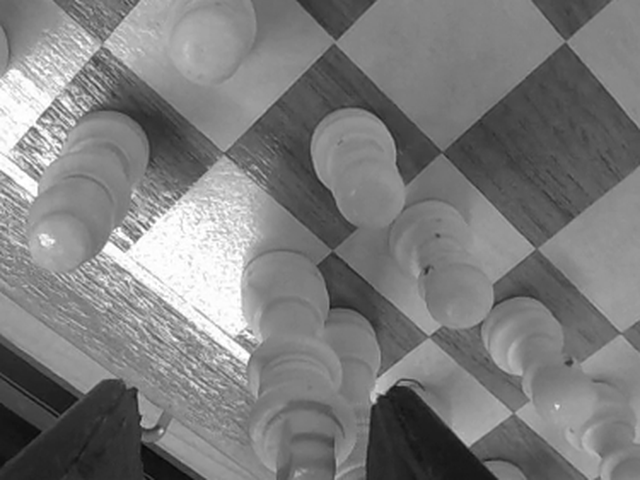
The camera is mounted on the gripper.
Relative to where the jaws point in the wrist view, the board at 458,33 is 4.4 cm up.
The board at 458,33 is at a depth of 12.2 cm.
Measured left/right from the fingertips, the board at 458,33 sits 3.5 cm right.
